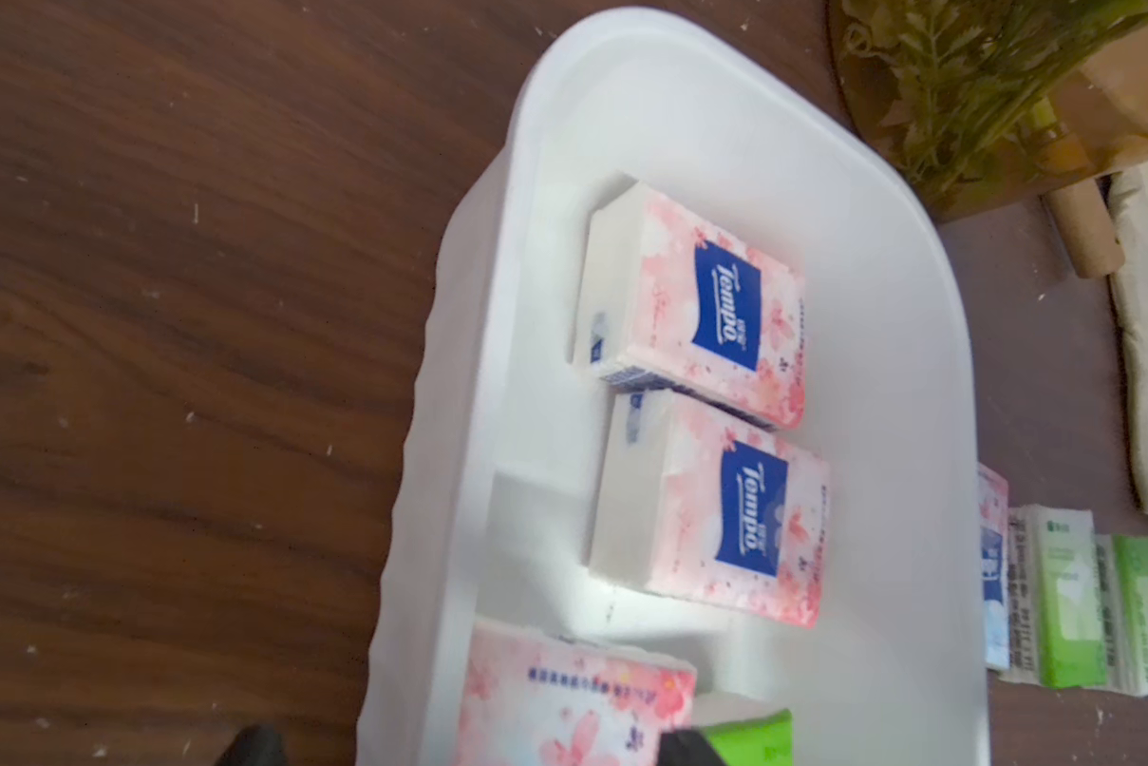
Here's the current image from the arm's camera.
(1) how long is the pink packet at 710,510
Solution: 7.6 centimetres
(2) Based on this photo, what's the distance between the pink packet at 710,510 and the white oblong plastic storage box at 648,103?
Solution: 10.6 centimetres
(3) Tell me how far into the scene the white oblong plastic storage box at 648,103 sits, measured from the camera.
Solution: 17.0 centimetres
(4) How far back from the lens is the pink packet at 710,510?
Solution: 18.1 centimetres
